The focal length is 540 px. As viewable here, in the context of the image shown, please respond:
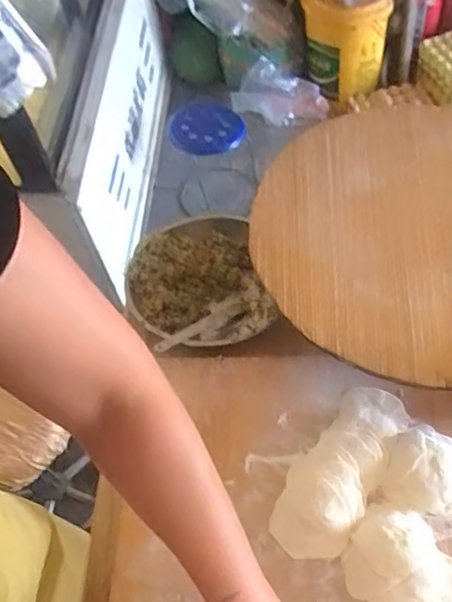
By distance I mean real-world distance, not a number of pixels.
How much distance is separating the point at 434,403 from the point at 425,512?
137 mm

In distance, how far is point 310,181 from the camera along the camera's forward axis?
28.64 inches

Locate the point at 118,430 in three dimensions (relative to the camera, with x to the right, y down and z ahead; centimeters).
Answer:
(-7.1, 9.0, 37.9)

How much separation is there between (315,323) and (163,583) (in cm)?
32.0

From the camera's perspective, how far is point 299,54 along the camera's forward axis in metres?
2.15

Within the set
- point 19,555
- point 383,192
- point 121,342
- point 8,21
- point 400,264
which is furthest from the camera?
point 8,21

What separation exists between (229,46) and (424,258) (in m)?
1.69

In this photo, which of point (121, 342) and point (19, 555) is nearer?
point (121, 342)

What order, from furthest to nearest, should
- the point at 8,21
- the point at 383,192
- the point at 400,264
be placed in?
the point at 8,21 → the point at 383,192 → the point at 400,264

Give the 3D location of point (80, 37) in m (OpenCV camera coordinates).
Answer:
(-0.335, -0.629, 1.696)

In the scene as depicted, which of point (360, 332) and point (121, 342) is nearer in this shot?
point (121, 342)

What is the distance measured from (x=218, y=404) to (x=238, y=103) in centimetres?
177.5

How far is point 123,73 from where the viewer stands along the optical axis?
6.235 feet

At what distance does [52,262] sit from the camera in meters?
0.33

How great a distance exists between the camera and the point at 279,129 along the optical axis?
222.7 centimetres

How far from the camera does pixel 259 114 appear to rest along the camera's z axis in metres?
2.25

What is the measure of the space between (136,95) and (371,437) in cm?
159.2

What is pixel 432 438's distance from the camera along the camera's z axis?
0.58 meters

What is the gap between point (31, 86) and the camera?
1.17m

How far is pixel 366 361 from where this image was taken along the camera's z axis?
555mm

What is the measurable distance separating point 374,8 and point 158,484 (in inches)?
76.69

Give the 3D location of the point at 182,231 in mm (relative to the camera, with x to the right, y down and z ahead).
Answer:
(-53, -87, 850)
